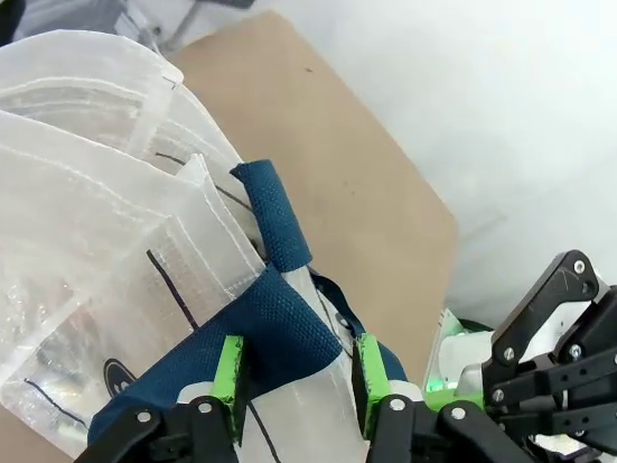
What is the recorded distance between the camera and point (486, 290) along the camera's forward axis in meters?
1.566

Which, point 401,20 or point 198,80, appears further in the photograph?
point 401,20

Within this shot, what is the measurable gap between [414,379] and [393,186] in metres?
0.337

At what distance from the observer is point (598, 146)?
1016 millimetres

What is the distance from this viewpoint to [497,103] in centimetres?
110.7

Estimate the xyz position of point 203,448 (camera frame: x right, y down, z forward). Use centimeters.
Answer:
(-2.6, 5.3, 8.8)

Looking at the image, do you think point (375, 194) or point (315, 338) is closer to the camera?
point (315, 338)

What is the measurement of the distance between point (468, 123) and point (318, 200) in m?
0.846

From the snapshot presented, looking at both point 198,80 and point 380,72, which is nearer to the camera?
point 198,80

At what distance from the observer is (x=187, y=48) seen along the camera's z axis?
0.520 metres

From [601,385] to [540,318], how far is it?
4.4 centimetres

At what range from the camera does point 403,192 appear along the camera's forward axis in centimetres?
73.7

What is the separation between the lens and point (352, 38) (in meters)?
1.227

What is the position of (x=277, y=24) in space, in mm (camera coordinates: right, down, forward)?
(-59, -384, 685)

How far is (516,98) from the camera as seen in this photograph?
1065mm

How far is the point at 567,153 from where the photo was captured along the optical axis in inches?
42.68

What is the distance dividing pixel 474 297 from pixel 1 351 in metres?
1.673
